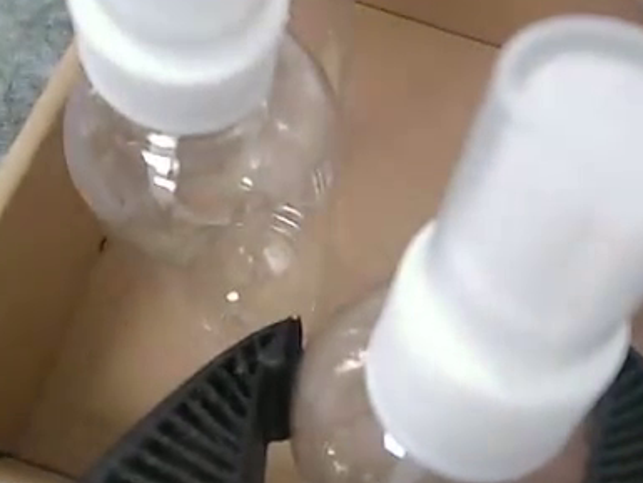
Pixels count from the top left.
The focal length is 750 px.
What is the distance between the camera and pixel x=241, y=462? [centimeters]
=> 10.5 centimeters
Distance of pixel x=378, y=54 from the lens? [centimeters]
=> 29.0 centimeters
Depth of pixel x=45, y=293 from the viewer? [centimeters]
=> 22.1 centimeters
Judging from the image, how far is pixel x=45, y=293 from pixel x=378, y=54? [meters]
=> 0.149 meters
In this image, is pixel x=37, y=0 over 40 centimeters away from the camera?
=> no
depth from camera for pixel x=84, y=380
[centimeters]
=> 23.8 centimeters
